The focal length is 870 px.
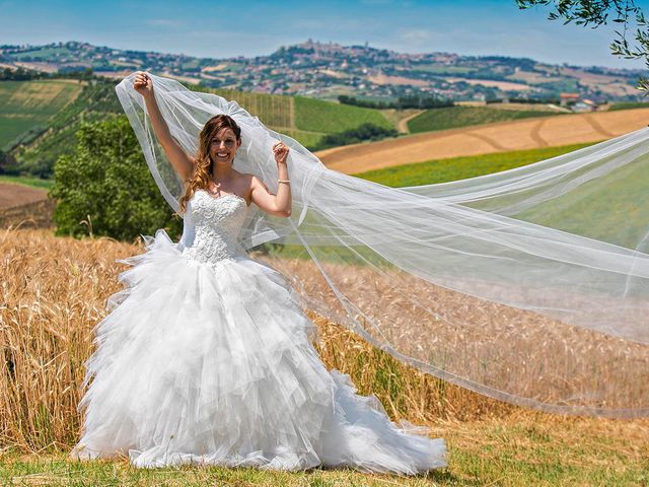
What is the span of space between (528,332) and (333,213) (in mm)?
2816

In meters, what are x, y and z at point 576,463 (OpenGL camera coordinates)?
(2.47, -2.16, -8.56)

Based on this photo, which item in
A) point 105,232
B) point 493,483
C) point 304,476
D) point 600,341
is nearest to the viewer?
point 304,476

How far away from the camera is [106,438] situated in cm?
652

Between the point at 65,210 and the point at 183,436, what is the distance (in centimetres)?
3165

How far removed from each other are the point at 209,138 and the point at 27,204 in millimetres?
59501

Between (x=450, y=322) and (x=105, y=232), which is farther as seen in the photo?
(x=105, y=232)

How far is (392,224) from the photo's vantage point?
758 centimetres

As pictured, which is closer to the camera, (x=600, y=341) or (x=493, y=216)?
(x=493, y=216)

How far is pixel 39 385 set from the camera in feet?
25.8

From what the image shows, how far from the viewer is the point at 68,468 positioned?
20.3 ft

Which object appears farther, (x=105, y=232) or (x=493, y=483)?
(x=105, y=232)

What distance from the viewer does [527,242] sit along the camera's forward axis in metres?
7.64

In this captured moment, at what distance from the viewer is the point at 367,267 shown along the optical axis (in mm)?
7648

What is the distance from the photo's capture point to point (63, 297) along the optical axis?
9.13m

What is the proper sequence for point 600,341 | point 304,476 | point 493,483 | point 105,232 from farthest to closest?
point 105,232 → point 600,341 → point 493,483 → point 304,476

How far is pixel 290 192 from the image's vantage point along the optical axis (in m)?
6.74

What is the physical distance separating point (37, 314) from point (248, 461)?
2.98 metres

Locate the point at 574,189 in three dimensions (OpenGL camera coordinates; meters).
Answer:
(2.28, 0.49, -7.94)

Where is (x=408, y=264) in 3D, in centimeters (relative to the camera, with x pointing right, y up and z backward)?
(73, -18, -757)

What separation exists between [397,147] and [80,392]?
60.2 metres

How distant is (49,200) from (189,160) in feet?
188

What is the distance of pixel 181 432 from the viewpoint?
20.4ft
